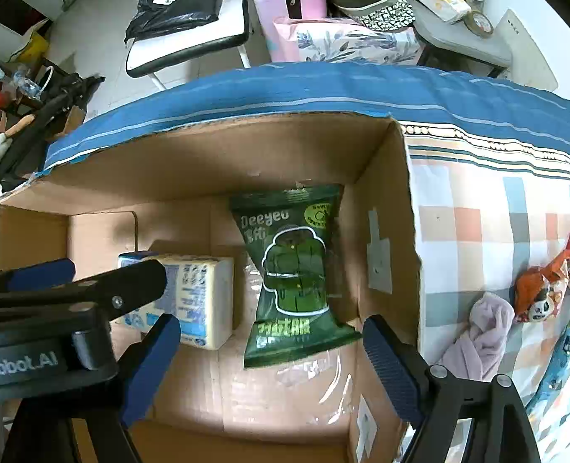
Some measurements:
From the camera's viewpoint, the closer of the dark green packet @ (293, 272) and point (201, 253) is the dark green packet @ (293, 272).
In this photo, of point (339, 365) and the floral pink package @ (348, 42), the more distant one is the floral pink package @ (348, 42).
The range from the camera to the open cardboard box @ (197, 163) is 14.3 cm.
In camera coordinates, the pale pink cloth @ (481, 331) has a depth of 15.4 cm.
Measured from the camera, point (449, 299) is 18.4 cm away.
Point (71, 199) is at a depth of 16.7 cm.
